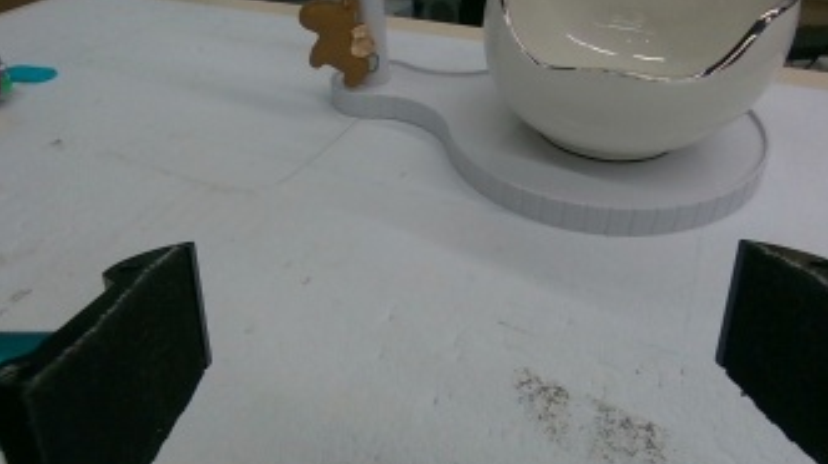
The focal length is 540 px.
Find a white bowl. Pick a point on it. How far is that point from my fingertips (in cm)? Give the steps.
Where the fingertips would meet: at (446, 273), depth: about 11.2 cm
White bowl: at (644, 48), depth: about 28.9 cm
Ahead = object depth - fingertip depth = 28.9 - 11.2 = 17.7 cm
Right of the fingertips: about 12.0 cm
Down from the fingertips: about -11.0 cm
Distance = sqrt(ahead^2 + right^2 + down^2) = sqrt(17.7^2 + 12.0^2 + (-11.0)^2) = 24.0 cm
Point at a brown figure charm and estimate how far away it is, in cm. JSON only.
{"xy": [337, 38], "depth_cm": 31.9}
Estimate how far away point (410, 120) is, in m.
0.332
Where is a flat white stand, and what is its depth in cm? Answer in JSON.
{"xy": [624, 193], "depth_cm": 24.9}
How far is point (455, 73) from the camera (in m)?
0.352
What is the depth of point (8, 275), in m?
0.248
